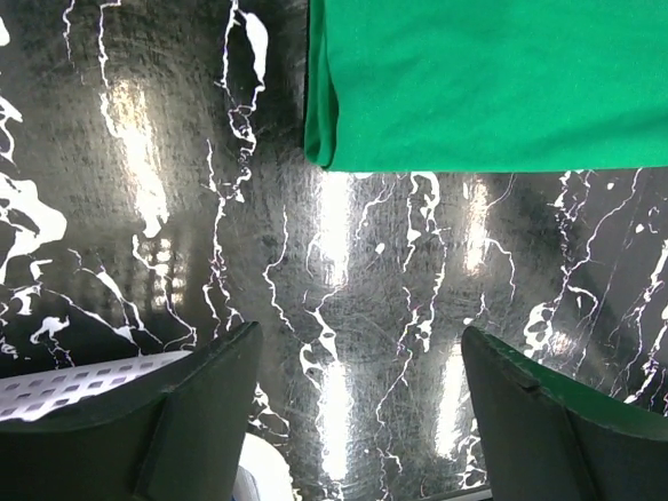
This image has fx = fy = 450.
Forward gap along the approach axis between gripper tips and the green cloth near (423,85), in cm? Approx. 12.9 cm.
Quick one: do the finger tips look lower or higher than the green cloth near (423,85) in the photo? Lower.
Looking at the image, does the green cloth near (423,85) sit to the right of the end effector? yes
